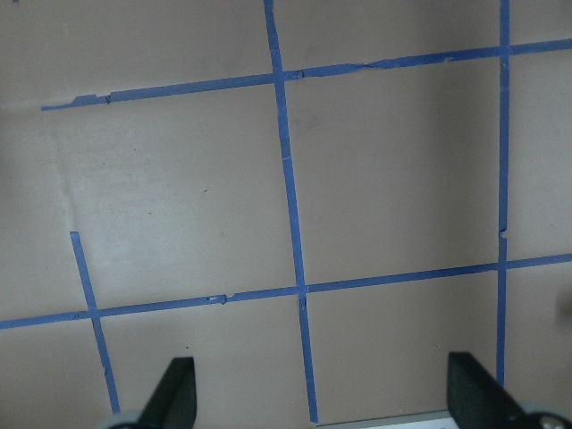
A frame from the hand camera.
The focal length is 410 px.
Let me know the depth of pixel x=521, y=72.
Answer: Approx. 438 mm
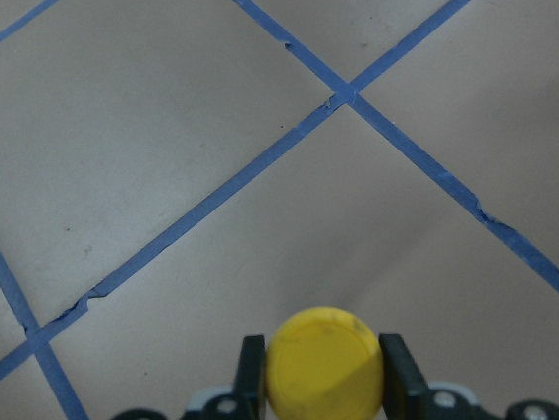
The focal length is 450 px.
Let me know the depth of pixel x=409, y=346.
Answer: Approx. 233 mm
